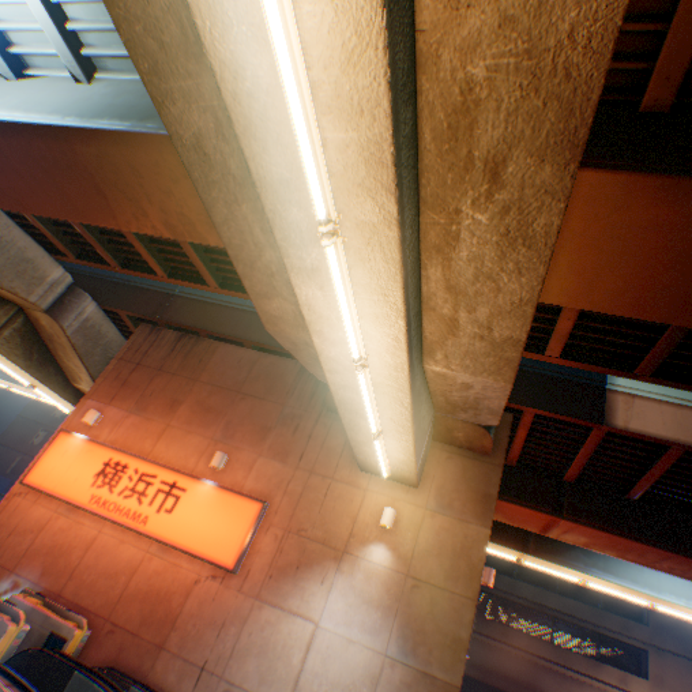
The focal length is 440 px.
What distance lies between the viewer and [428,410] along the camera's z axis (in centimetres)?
911

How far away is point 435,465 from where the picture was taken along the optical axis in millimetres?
10660

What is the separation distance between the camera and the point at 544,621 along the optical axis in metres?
29.2

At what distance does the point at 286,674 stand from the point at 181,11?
10644mm

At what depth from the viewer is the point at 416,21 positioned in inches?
130

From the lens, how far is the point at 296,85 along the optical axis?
11.1ft

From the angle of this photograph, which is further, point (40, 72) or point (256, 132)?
point (40, 72)

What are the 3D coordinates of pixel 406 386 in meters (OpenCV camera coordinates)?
(0.93, 0.61, 6.58)

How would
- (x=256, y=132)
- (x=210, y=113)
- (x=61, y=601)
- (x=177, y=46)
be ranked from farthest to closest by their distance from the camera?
1. (x=61, y=601)
2. (x=210, y=113)
3. (x=177, y=46)
4. (x=256, y=132)

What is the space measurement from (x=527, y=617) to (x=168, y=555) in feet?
95.4

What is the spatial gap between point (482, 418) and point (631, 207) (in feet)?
18.6

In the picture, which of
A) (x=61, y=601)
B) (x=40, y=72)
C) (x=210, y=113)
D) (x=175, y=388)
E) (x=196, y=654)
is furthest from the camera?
(x=175, y=388)

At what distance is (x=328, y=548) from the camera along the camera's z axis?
9.95 metres

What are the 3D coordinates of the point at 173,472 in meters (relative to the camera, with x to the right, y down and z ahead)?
(-4.45, 3.28, 11.49)

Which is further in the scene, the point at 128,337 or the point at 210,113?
the point at 128,337

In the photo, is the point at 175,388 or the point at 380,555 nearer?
the point at 380,555

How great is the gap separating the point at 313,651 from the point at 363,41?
10.2 m

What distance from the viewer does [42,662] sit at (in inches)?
289

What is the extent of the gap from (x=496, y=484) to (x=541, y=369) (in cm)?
359

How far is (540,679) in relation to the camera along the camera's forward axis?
26936mm

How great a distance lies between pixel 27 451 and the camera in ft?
140

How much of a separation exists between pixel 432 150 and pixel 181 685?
1077cm

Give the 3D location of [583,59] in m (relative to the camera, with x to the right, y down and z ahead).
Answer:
(1.71, -2.06, 3.09)
